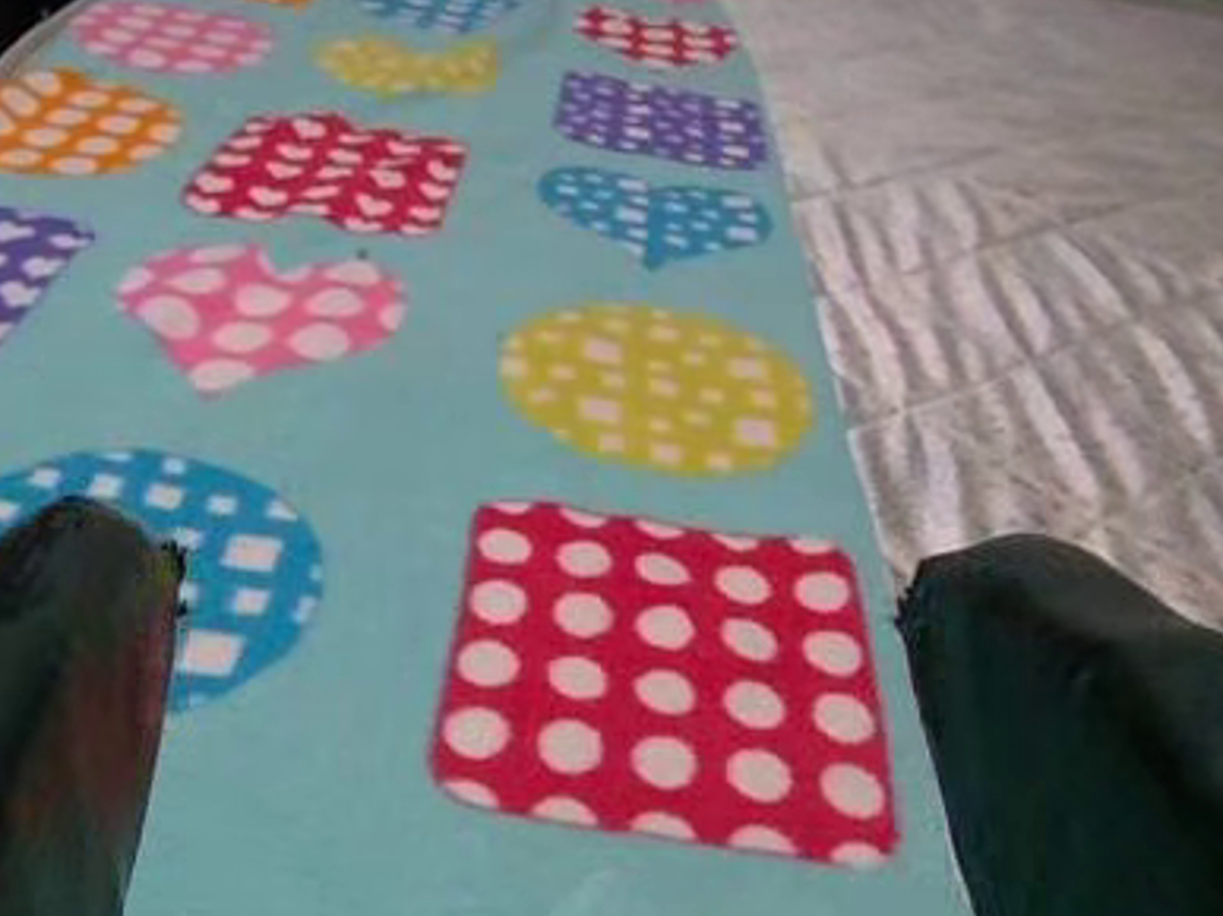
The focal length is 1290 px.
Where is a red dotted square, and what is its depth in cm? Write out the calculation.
Location: (652, 677)
Edges: (452, 648), (881, 711)
Span in pixels = √((881 - 452)² + (711 - 648)²) = 434 px
Actual span ≈ 13.6 cm
Distance from the camera = focal length × actual span / span in pixels = 1290 × 13.6 / 434 = 40.4 cm
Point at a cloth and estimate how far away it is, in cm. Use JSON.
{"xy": [365, 257], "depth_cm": 61.5}
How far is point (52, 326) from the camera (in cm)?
53.4
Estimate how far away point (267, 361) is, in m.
0.531
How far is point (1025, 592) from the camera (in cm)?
8.6
